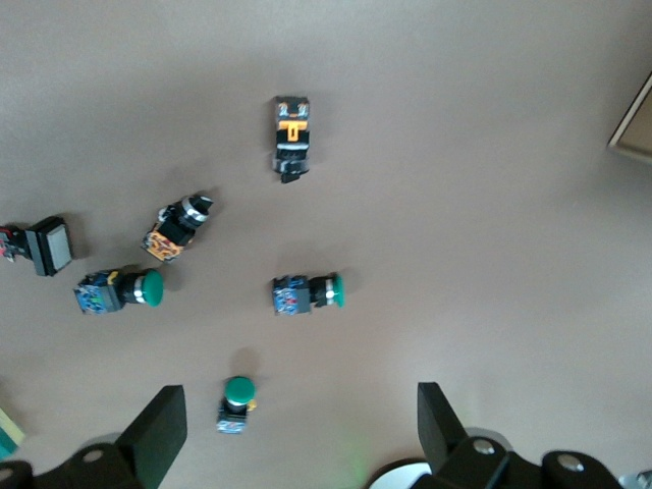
Depth order question: does pixel 108,67 come after pixel 442,100 going away from the camera? Reply YES or NO.
NO
Which one is deeper in the image, pixel 175,112 or pixel 384,276? Reply in plain English.
I think pixel 384,276.
How far is pixel 384,276 to pixel 108,67? Reply in plain English.
Around 34.5 centimetres.
Need the closer of pixel 16,270 and pixel 215,72 to the camera. Reply in plain English.
Looks like pixel 215,72.
Could you work out the distance between pixel 442,100 and pixel 215,72? Reply in plain English.
21.4 centimetres or so.
How far is pixel 379,62 away from pixel 175,112? Reply in plain English.
Around 19.1 centimetres, point to point.
Estimate how far from the lens pixel 379,62 is. Reply in plain English.
About 35.9 centimetres from the camera.
